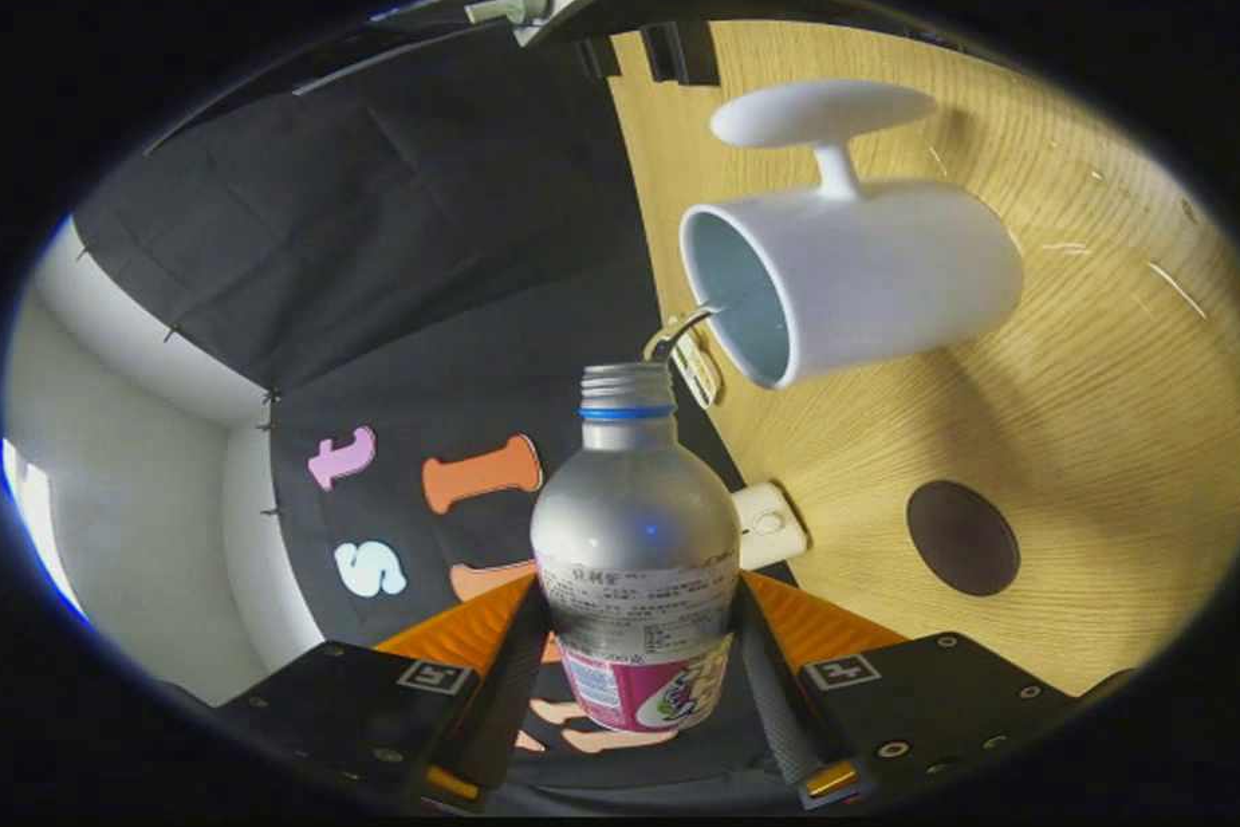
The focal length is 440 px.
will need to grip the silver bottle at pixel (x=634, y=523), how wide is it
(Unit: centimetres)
5.5

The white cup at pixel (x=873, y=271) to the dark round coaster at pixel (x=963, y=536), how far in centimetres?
18.6

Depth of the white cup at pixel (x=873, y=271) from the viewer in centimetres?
8.9

